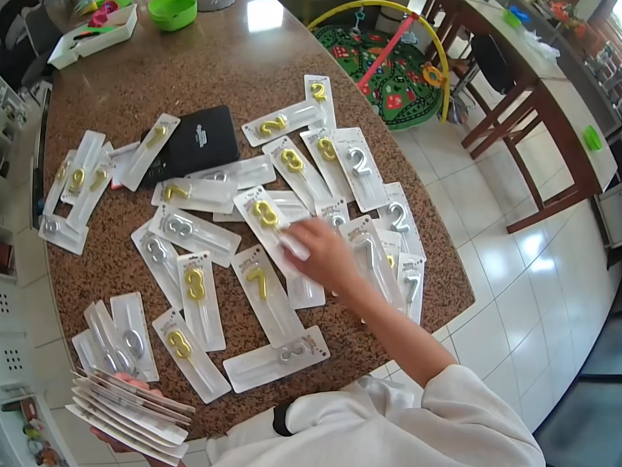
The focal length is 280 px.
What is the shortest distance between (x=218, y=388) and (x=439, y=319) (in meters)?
0.400

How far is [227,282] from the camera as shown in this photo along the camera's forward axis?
0.433 metres

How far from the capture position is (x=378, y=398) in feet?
1.324

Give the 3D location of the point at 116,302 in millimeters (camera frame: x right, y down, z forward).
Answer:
(-339, 123, 394)

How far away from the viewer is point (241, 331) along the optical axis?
415mm

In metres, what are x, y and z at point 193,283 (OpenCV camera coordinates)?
(-0.187, 0.081, 0.416)

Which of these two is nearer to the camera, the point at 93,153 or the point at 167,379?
the point at 167,379

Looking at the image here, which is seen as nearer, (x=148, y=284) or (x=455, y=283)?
(x=148, y=284)

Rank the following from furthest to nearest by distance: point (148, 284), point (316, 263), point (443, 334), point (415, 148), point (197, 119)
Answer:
point (415, 148), point (443, 334), point (197, 119), point (148, 284), point (316, 263)

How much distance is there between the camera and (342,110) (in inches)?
21.85

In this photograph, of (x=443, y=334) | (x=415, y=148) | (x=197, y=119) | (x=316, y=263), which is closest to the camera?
(x=316, y=263)

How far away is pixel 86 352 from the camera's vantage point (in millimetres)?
355

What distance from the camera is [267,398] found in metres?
0.392

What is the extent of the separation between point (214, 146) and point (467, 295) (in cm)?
55.9

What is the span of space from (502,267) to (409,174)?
147.7 centimetres

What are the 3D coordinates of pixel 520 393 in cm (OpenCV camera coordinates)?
(141.2, 102.6, 121.4)

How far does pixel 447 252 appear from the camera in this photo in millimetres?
497

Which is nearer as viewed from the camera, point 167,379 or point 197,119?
point 167,379

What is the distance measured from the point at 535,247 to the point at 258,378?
6.681 feet

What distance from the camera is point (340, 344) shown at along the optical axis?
0.430m

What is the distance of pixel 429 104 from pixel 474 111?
62.9cm

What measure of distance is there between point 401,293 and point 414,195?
0.192m

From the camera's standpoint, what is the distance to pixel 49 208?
411 mm
